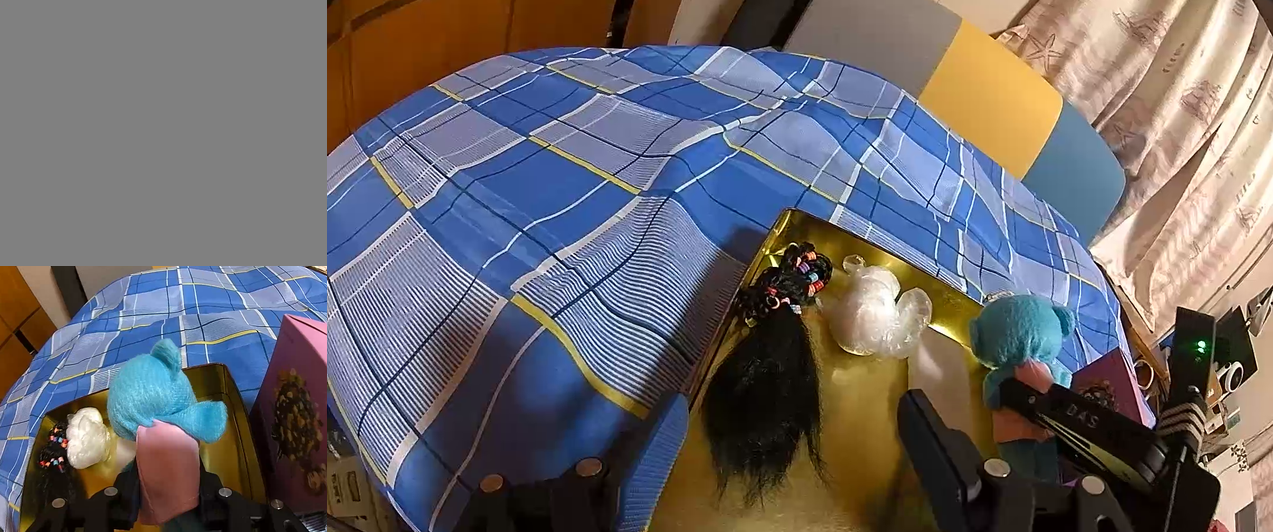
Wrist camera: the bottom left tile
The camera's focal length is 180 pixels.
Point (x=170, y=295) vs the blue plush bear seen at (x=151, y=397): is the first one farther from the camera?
yes
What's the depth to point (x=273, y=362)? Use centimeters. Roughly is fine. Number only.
10
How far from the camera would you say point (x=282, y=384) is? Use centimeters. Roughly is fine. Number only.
9
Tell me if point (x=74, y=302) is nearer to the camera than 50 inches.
yes
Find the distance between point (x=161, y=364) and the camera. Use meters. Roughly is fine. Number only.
0.11
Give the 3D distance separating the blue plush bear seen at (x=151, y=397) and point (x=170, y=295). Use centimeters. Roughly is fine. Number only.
45
